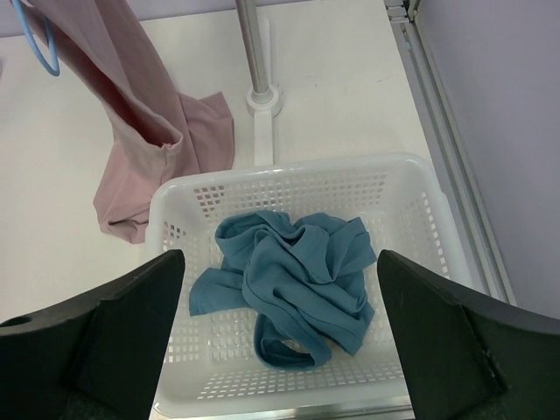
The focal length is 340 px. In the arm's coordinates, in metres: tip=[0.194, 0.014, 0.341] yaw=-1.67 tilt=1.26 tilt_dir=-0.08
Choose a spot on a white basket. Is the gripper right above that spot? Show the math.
White basket: pixel (213, 374)
Spot straight below the gripper: (296, 319)
Gap right in the picture ≈ -0.106 m
Gap up in the picture ≈ -0.061 m
Picture right, in the arm's axes = (cos(yaw), sin(yaw)) = (cos(-1.67), sin(-1.67)) = (-0.099, -0.995)
Picture up, in the arm's axes = (-sin(yaw), cos(yaw)) = (0.995, -0.099)
Move = gap right · picture right + gap up · picture up = -0.106 · (-0.099, -0.995) + (-0.061) · (0.995, -0.099) = (-0.050, 0.112) m
Target = tip + move = (0.194, 0.014) + (-0.050, 0.112) = (0.144, 0.126) m
Distance to move = √((-0.050)² + 0.112²) = 0.123 m
Lined up (within 0.02 m)? 0.123 ≥ 0.02, so no
